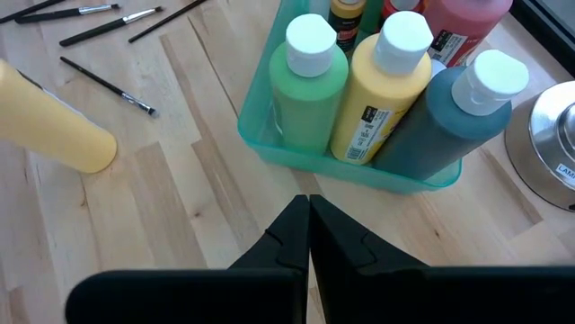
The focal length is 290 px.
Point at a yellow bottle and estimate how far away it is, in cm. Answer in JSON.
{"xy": [390, 73], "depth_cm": 16.8}
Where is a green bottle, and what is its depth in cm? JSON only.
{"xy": [308, 62], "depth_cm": 15.6}
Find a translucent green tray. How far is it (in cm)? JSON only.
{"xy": [260, 134], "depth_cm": 31.3}
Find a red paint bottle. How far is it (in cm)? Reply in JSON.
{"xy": [462, 21], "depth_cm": 19.3}
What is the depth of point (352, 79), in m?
0.182
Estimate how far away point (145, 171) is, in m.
0.304
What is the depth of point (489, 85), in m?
0.140
